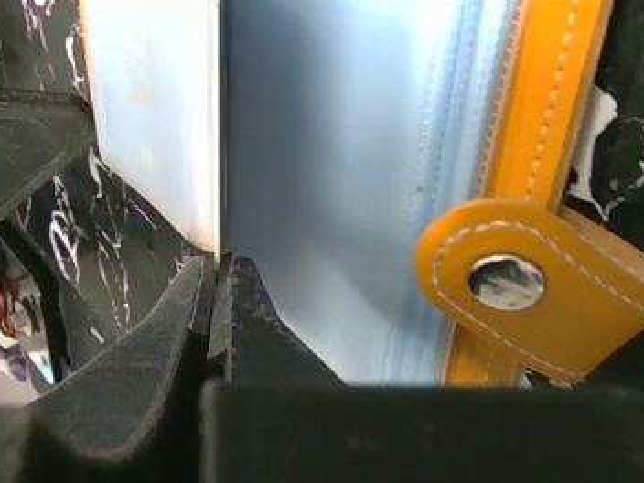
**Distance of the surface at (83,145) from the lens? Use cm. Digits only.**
24.1

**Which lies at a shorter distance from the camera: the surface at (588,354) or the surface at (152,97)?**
surface at (588,354)

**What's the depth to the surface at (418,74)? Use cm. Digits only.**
12.4

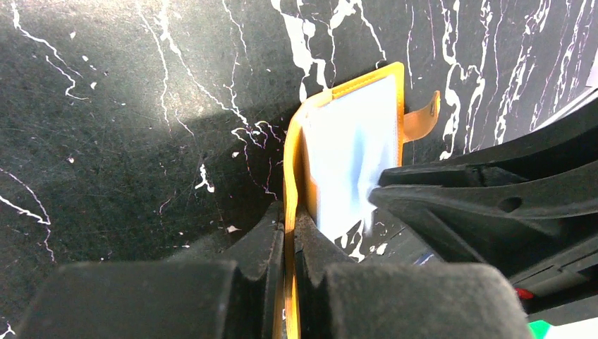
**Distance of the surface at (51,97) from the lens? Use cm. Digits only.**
10.4

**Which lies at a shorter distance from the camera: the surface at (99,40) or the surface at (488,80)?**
surface at (99,40)

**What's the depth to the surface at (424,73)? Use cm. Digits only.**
22.2

